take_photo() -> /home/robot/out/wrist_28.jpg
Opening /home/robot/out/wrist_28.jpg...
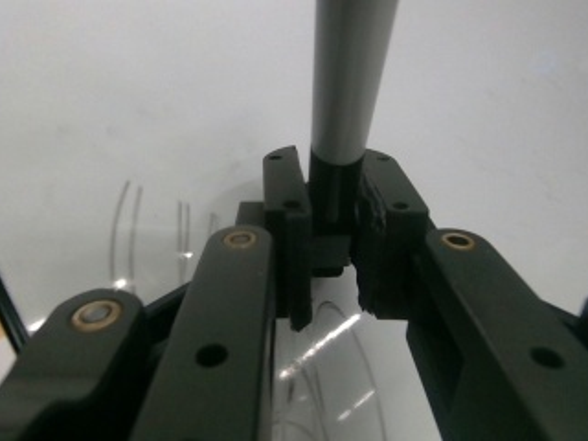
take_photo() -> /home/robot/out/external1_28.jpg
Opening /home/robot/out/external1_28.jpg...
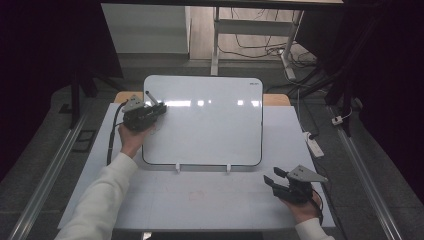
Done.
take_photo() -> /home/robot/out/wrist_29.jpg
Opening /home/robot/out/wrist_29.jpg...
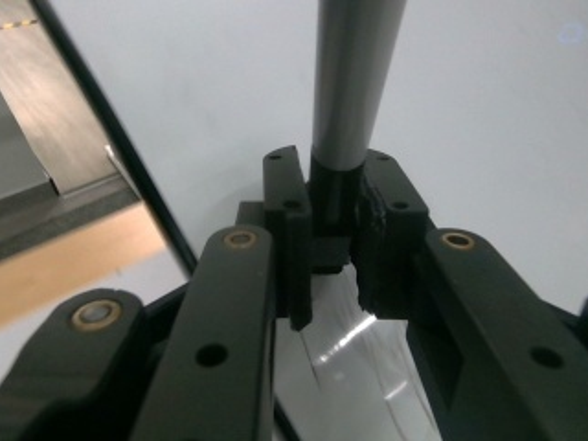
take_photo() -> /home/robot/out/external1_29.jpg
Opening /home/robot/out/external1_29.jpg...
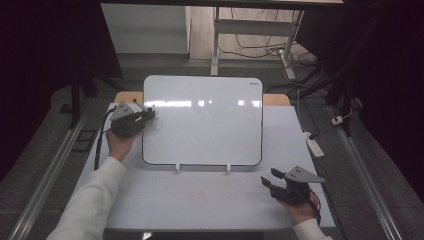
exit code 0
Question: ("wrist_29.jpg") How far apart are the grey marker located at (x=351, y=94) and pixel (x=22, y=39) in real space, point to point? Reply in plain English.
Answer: The grey marker located at (x=351, y=94) and pixel (x=22, y=39) sit about 3406 mm from each other.

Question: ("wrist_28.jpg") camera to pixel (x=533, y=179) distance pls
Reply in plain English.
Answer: Pixel (x=533, y=179) is at a depth of 169 mm.

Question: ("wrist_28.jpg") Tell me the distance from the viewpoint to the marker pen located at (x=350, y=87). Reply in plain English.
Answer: The distance between the lens and the marker pen located at (x=350, y=87) is 74 mm.

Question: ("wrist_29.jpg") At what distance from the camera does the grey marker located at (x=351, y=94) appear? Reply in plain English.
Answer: Seen from the camera, the grey marker located at (x=351, y=94) lies at a depth of 75 mm.

